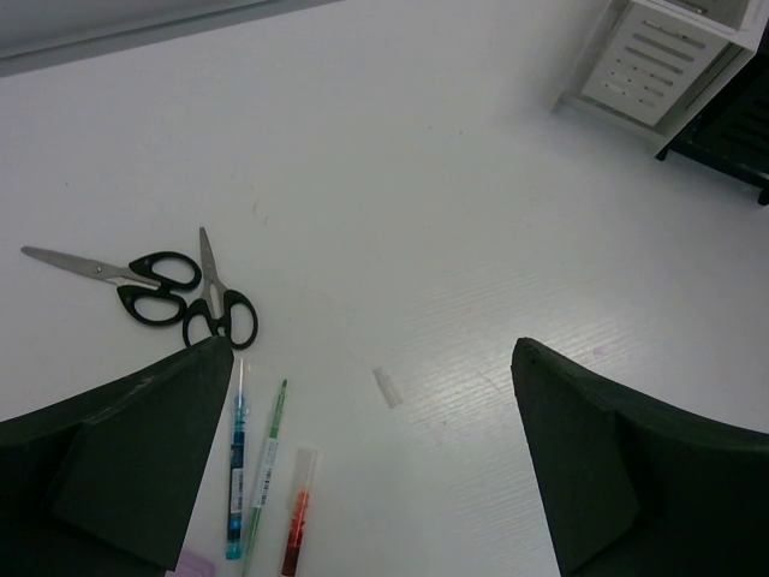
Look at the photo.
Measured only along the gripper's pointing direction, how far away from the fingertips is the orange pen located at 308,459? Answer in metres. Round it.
approximately 0.04 m
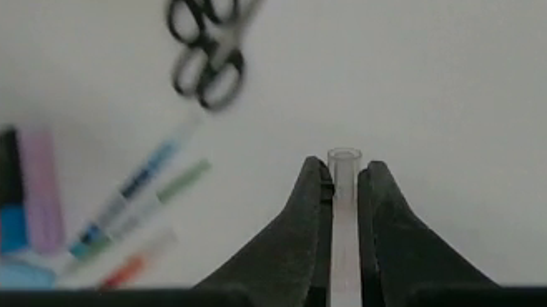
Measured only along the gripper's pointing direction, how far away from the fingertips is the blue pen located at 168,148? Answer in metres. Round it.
approximately 0.21 m
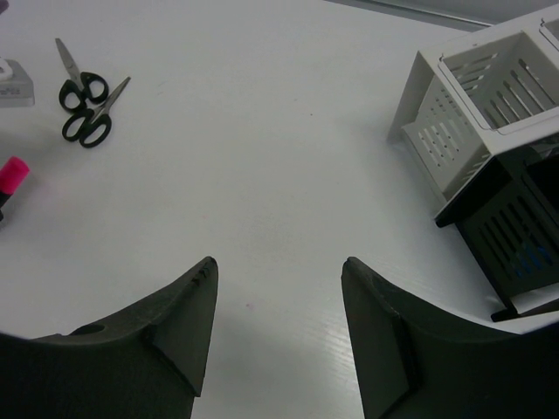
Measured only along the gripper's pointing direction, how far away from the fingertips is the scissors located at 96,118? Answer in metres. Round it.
approximately 0.30 m
